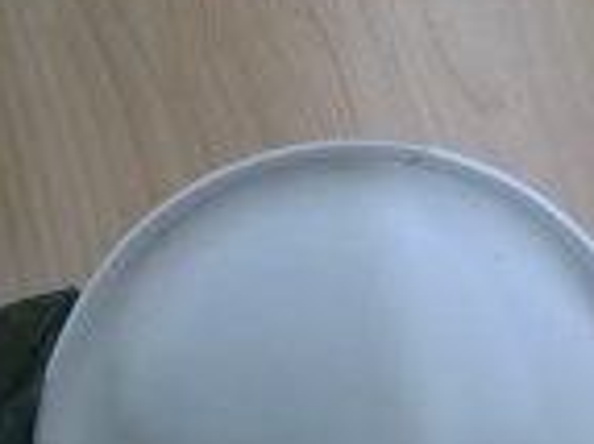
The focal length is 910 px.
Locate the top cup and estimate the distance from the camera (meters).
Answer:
(355, 412), 0.078 meters

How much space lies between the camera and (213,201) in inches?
3.20

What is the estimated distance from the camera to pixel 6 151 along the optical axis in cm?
27.6

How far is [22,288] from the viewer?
26.6 centimetres

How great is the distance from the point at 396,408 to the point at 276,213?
0.020 meters

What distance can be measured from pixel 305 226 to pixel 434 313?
14mm

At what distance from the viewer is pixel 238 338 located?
79mm

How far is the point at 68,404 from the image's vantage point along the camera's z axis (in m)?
0.078

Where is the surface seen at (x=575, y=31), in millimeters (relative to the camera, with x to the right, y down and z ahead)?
(82, -56, 275)

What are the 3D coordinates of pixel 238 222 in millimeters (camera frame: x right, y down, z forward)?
(-5, 0, 81)

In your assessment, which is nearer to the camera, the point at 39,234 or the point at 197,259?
the point at 197,259

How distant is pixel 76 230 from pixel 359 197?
20.2 cm

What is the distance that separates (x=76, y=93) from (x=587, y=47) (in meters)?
0.153

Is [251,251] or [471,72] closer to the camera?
[251,251]

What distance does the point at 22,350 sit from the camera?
0.082 meters

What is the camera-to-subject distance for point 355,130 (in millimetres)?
272

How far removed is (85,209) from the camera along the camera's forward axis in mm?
270
